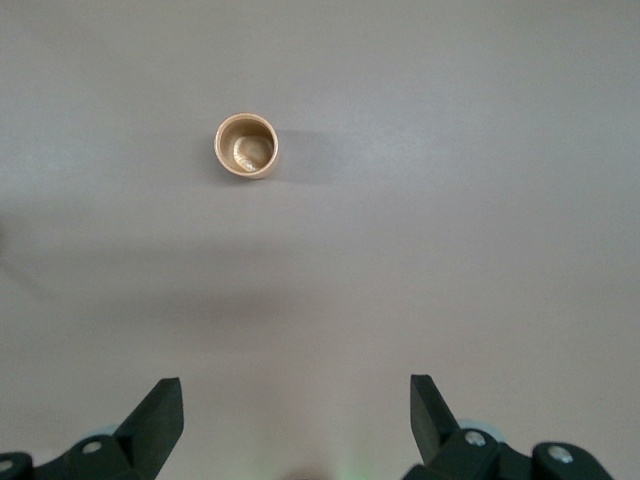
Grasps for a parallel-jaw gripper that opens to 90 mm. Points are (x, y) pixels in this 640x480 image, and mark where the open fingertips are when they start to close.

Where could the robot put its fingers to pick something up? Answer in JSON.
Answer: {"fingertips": [[226, 172], [253, 111]]}

